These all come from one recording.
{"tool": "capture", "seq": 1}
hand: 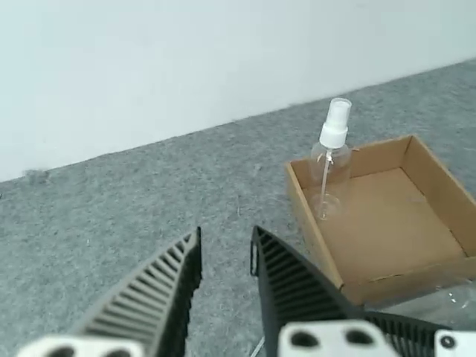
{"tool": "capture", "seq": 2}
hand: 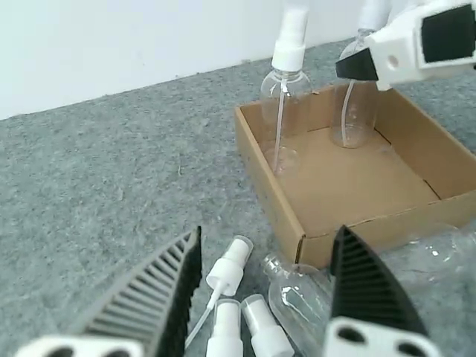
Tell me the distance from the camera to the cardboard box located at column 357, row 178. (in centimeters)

29.6 centimetres

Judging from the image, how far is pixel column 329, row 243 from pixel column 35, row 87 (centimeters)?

38.1 centimetres

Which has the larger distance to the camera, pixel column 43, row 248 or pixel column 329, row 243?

pixel column 43, row 248

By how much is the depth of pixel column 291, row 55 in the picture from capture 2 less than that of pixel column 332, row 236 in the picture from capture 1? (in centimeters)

12.1 centimetres

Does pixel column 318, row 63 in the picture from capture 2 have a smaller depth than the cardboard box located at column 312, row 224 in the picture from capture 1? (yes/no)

no

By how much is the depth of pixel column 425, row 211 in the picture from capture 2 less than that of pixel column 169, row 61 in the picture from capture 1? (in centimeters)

21.0 centimetres

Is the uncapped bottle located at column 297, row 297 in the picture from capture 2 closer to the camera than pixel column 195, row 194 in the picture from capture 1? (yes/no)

yes

